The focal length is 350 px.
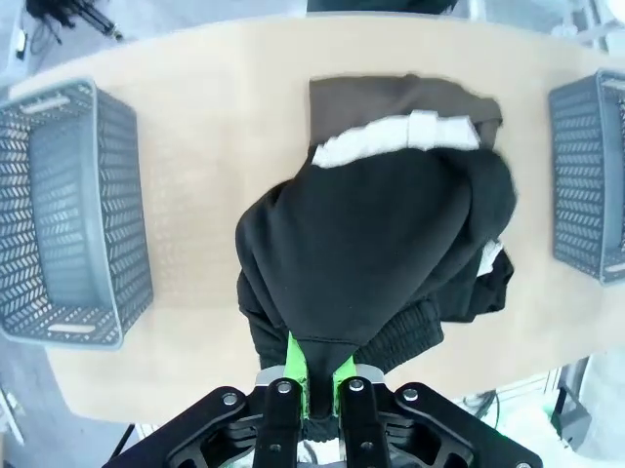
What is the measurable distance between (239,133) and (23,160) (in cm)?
34.9

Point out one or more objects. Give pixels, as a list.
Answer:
- black garment (371, 224)

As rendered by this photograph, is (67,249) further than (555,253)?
No

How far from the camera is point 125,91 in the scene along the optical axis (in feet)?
1.361

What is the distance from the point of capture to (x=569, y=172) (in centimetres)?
42.1

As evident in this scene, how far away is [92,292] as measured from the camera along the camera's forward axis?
458mm

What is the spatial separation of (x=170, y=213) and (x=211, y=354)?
0.703 ft

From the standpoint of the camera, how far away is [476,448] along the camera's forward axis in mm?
73

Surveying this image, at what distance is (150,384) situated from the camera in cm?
49.5

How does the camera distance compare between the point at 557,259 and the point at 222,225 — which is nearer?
the point at 222,225

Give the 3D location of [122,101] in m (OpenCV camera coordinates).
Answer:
(-0.262, -0.188, 0.417)

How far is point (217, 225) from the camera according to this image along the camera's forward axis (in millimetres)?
456

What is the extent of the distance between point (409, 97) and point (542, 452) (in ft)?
2.601

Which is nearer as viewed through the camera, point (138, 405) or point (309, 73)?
point (309, 73)

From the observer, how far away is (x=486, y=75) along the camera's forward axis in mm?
431

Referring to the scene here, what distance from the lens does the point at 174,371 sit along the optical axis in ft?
1.614

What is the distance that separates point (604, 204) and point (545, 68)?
24.1 cm

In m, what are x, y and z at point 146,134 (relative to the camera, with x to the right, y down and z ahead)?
(-0.222, -0.139, 0.428)
